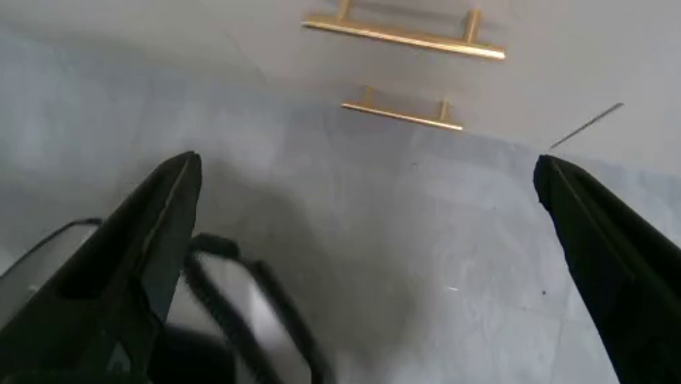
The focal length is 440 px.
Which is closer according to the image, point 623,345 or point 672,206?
point 623,345

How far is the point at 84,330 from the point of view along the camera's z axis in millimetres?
72

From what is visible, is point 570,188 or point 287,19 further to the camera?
point 287,19

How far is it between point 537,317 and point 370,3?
55.2cm

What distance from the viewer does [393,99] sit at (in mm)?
512

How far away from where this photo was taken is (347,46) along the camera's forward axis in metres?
0.39

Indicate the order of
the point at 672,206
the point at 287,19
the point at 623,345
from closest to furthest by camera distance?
1. the point at 623,345
2. the point at 287,19
3. the point at 672,206

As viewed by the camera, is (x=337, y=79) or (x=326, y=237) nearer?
(x=337, y=79)

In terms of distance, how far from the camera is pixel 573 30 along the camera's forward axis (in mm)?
282

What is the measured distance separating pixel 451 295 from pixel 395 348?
12.4cm

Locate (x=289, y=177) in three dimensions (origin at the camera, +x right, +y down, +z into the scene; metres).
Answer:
(-0.086, -0.024, 0.749)

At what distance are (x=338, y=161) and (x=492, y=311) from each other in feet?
1.10

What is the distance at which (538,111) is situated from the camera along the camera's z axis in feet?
1.47

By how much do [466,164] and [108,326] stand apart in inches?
26.20

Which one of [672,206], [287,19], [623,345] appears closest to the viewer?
[623,345]

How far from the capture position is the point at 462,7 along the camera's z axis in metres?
0.29

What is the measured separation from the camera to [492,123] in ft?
1.72

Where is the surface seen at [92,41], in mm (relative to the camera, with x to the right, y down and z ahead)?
(-331, -202, 579)

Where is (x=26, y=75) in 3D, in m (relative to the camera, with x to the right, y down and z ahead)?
(-0.608, -0.227, 0.839)

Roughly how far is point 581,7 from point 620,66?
8.8 cm

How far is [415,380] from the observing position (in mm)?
699

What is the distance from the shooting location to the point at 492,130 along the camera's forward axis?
0.55 m

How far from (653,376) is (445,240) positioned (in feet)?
2.04
